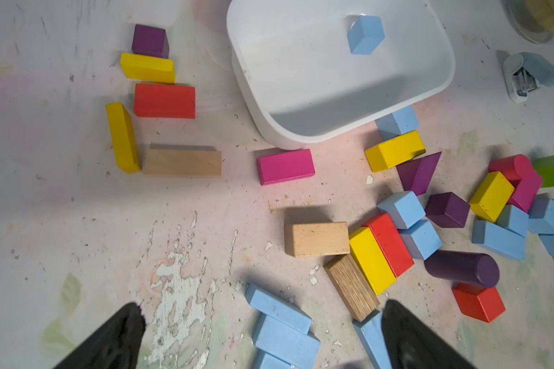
**In the picture, does the white tray at (313, 91) sit to the left or to the right of the jaws of the gripper?**
Right.

**Assuming the blue brick at (267, 303) stays put, should the pink brick at (289, 166) be carried down or up in the picture to reach it?**
Down.

**quick check: gripper to the left of the pink brick at (289, 166)? (Y/N)**
Y.

